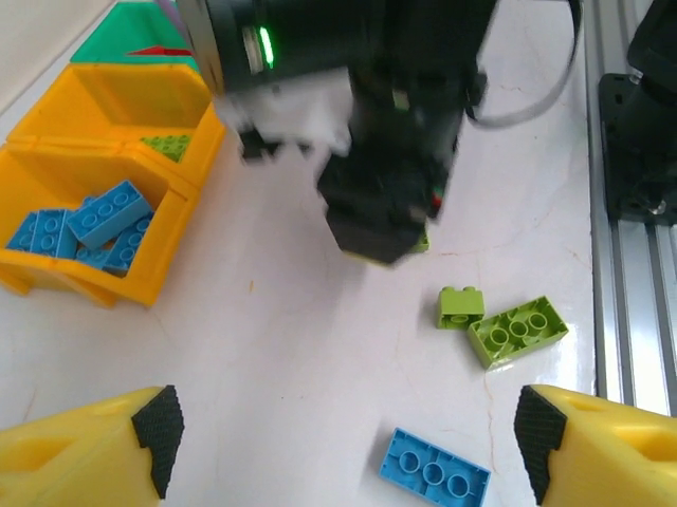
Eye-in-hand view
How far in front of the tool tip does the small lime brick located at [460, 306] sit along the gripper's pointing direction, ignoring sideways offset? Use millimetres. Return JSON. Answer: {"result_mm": 191}
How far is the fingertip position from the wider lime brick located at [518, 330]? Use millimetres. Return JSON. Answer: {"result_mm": 258}
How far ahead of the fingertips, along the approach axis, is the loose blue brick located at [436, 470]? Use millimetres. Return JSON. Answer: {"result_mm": 109}
